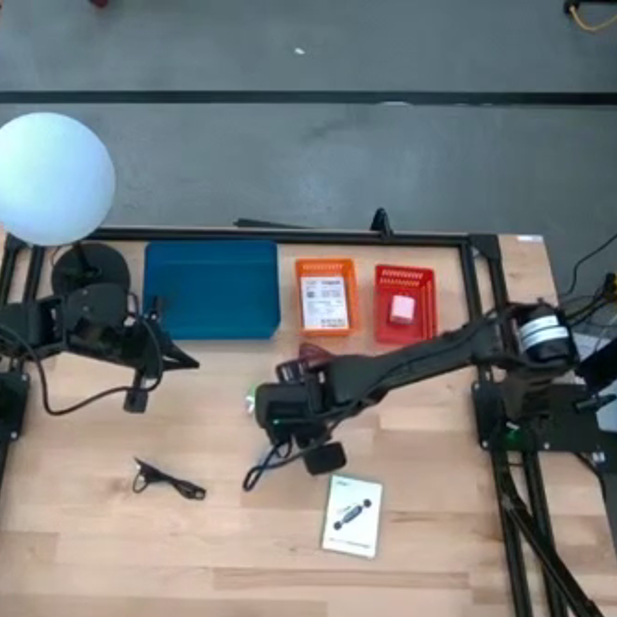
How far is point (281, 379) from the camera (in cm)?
95.7
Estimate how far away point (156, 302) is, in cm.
87.5
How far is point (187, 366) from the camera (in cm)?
89.9
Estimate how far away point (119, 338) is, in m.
0.840
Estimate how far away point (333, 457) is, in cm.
92.5
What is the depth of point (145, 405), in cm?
84.0
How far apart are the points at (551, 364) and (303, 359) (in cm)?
38.7
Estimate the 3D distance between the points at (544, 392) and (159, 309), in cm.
57.1
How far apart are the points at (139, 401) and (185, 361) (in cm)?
10.7
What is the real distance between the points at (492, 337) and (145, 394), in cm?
46.5
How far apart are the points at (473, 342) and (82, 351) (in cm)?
51.7
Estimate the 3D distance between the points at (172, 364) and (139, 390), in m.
0.071
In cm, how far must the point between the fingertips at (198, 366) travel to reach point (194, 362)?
1.2
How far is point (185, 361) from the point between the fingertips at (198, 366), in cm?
2.3
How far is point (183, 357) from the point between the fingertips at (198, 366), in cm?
3.3
